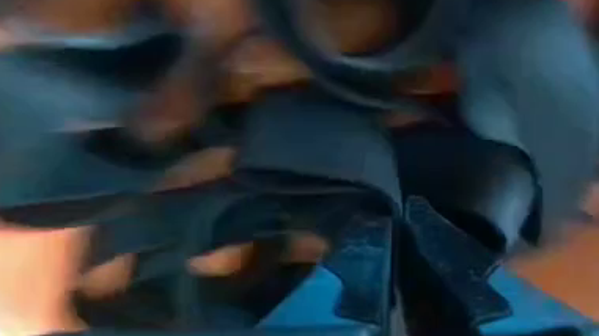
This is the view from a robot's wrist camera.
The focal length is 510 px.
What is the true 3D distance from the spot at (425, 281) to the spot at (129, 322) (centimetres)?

Roughly 10cm.

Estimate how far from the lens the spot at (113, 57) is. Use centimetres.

Roughly 11cm.

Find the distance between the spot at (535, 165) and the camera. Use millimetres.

Roughly 114mm.

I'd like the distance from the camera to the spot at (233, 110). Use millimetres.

Roughly 121mm.

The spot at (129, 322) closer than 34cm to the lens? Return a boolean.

True

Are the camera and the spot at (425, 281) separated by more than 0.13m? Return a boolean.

False

